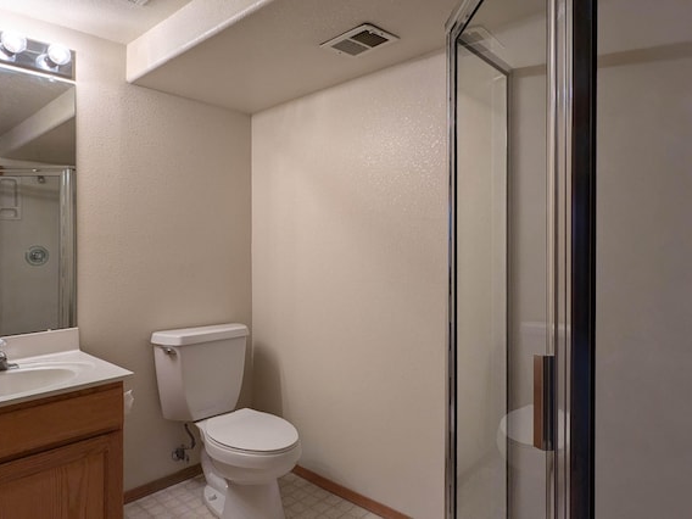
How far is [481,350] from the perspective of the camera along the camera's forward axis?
5.09 ft

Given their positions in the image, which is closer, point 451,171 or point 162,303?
point 451,171

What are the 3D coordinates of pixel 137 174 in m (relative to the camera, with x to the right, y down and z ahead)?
(-1.02, -0.41, 2.39)

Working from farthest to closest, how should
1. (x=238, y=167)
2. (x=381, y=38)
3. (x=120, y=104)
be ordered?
1. (x=238, y=167)
2. (x=120, y=104)
3. (x=381, y=38)

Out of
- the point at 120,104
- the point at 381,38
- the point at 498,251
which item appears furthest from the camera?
the point at 120,104

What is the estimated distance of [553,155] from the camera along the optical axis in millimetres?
1009

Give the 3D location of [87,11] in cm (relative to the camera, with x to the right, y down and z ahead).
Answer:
(-107, -103, 202)

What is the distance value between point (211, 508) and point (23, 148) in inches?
70.3

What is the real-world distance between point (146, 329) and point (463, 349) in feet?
5.26

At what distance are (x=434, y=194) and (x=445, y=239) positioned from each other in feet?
0.64

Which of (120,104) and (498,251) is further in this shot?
(120,104)

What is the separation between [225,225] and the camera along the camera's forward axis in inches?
109

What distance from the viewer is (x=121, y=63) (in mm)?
2326

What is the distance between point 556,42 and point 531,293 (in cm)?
58

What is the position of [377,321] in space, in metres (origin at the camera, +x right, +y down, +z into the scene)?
(0.15, 0.29, 2.29)

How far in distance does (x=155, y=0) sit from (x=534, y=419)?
2.01 metres

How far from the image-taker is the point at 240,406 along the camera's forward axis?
9.41 feet

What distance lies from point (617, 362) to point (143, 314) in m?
2.05

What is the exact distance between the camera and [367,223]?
2315 millimetres

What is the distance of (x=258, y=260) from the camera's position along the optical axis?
288cm

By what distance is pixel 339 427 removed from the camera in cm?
246

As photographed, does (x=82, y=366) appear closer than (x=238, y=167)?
Yes

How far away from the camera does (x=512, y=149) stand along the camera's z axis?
1.38 metres
